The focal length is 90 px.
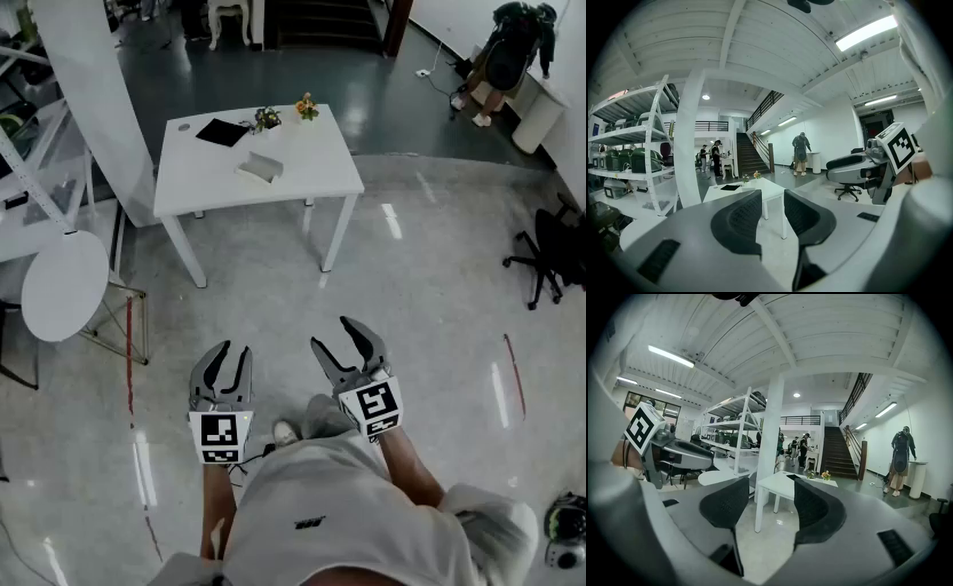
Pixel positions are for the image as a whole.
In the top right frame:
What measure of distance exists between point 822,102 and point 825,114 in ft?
1.586

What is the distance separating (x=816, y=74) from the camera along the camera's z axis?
1.565 m

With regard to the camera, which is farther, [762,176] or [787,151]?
[787,151]

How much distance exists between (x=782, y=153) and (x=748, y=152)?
1.779m

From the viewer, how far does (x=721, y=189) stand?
0.889 meters

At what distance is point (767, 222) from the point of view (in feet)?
3.796

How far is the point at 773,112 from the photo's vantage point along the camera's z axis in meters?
3.461

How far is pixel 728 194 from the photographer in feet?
2.462

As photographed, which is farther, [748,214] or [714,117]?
[714,117]

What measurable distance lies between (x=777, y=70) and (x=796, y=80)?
57.9 centimetres

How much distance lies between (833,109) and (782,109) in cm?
186.0

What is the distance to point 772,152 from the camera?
3670 millimetres

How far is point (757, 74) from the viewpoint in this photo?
144.5 centimetres

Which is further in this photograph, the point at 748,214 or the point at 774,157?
the point at 774,157

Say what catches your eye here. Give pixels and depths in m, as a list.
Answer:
- stairs (750, 153): 4.428 m
- table (769, 191): 0.821 m

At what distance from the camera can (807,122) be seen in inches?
132.34

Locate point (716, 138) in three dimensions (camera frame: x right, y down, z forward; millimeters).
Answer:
(-4058, -658, 5735)

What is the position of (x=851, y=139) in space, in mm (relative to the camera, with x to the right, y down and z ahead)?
(2368, -248, 2023)
